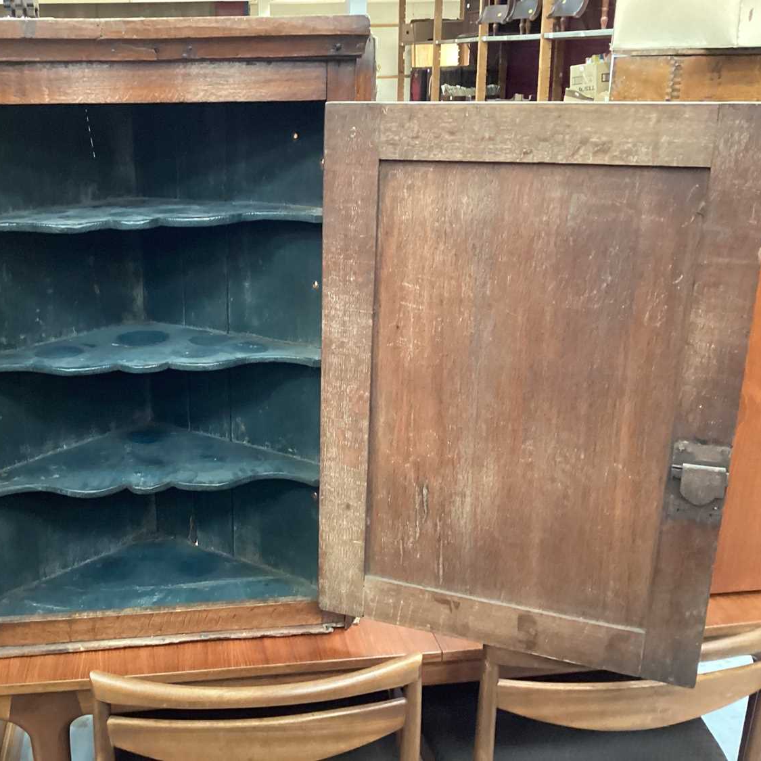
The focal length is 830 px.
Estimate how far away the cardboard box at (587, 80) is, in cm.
380.1
